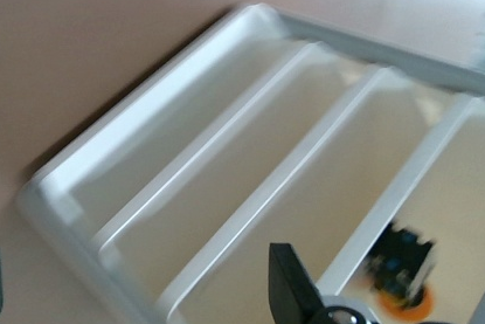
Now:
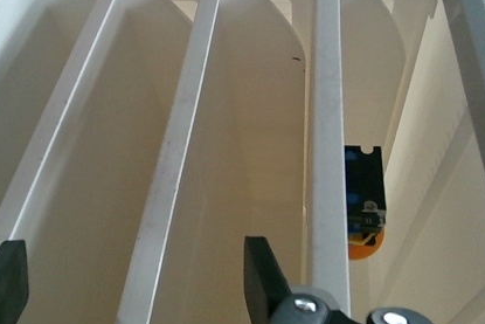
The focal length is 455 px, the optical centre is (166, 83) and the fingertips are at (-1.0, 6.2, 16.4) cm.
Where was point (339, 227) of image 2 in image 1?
[349, 269]
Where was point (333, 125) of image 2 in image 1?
[389, 207]
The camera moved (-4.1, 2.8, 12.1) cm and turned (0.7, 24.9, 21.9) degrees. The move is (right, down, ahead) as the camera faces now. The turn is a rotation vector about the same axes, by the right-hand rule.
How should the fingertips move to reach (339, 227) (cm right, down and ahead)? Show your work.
In image 1: (349, 269)
Lens distortion: small
With the camera's turn undone = (349, 269) rotated by (-0.7, -24.9, -21.9) degrees = (198, 218)
Shift in x = 198 - 339 = -141 px
Pixels from centre = 198 - 166 = 32 px
Depth = (focal length * move right - pixels from centre * move ahead) / shift = (455 * (-4.1) - 32 * 12.1) / (-141) = (-1865.5 - 387.2) / (-141) = -2252.7 / (-141) = 16.0 cm
Right of the camera = (x - centre x) * depth / focal length = (339 - 166) * 16.0 / 455 = 6.1 cm
Down from the camera = (y - centre y) * depth / focal length = (227 - 83) * 16.0 / 455 = 5.1 cm
From the fingertips = (right, down, depth) - fingertips = (6.1, 5.1, 16.0) - (-1.0, 6.2, 16.4) = (7.1, -1.1, -0.4) cm
Between the fingers? no
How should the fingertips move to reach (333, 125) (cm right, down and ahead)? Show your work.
In image 1: (389, 207)
Lens distortion: small
With the camera's turn undone = (389, 207) rotated by (-0.7, -24.9, -21.9) degrees = (207, 151)
Shift in x = 207 - 333 = -126 px
Pixels from centre = 207 - 166 = 41 px
Depth = (focal length * move right - pixels from centre * move ahead) / shift = (455 * (-4.1) - 41 * 12.1) / (-126) = (-1865.5 - 496.1) / (-126) = -2361.6 / (-126) = 18.7 cm
Right of the camera = (x - centre x) * depth / focal length = (333 - 166) * 18.7 / 455 = 6.9 cm
Down from the camera = (y - centre y) * depth / focal length = (125 - 83) * 18.7 / 455 = 1.7 cm
From the fingertips = (right, down, depth) - fingertips = (6.9, 1.7, 18.7) - (-1.0, 6.2, 16.4) = (7.9, -4.5, 2.3) cm
Between the fingers? no
